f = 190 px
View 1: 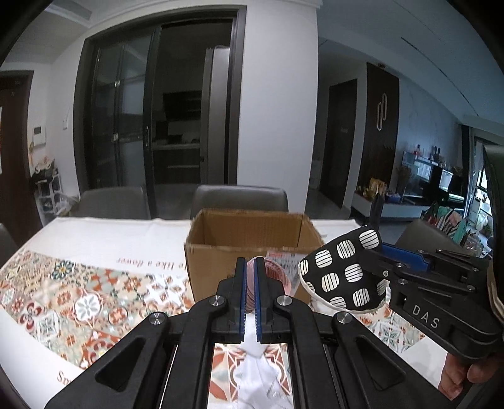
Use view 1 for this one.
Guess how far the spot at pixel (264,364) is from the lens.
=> 24.0cm
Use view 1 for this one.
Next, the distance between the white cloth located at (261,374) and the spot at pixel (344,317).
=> 26.2cm
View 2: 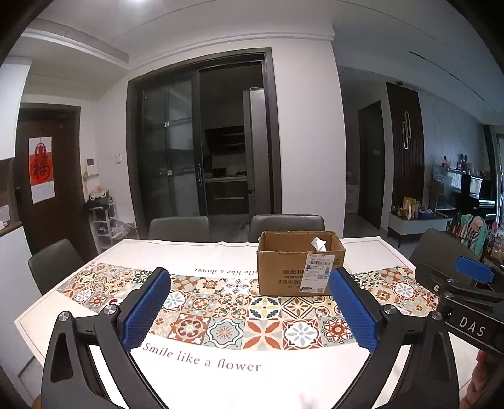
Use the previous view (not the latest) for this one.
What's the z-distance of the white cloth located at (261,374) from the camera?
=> 22.3cm
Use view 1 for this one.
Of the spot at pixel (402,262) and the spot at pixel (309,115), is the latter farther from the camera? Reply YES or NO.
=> YES
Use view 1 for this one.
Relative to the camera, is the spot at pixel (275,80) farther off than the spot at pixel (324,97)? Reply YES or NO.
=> NO
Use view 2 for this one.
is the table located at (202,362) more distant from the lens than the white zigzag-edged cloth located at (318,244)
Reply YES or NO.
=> NO
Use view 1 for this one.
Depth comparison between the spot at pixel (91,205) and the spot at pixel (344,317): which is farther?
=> The spot at pixel (91,205)
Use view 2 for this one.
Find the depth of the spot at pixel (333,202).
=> 160.8cm
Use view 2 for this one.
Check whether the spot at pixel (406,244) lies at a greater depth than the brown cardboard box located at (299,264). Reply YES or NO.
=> YES
